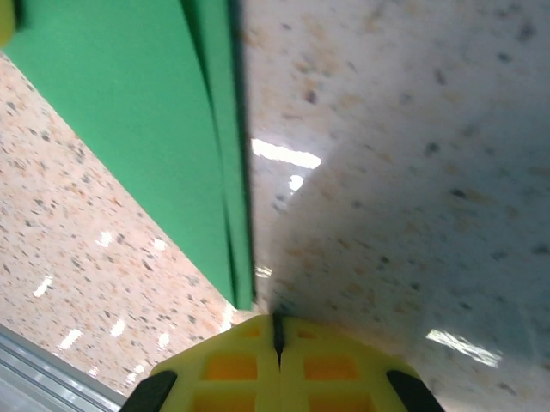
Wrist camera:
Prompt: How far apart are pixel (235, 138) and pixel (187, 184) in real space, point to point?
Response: 0.018 meters

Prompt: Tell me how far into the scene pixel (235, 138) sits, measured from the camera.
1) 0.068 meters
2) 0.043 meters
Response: 1

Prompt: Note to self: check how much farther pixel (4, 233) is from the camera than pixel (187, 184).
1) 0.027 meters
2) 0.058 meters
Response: 2

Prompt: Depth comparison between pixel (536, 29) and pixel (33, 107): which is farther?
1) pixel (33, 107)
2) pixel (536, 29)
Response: 1

